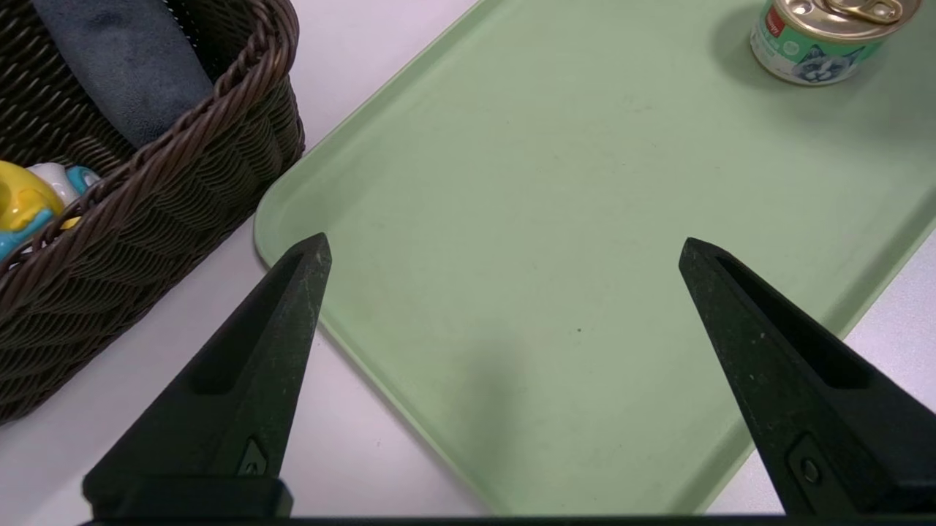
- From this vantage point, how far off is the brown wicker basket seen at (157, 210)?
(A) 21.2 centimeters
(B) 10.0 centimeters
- (A) 21.2 centimeters
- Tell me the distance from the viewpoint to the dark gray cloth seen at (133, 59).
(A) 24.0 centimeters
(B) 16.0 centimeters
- (A) 24.0 centimeters
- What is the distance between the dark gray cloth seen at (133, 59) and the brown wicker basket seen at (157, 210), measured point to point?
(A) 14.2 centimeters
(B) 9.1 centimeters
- (B) 9.1 centimeters
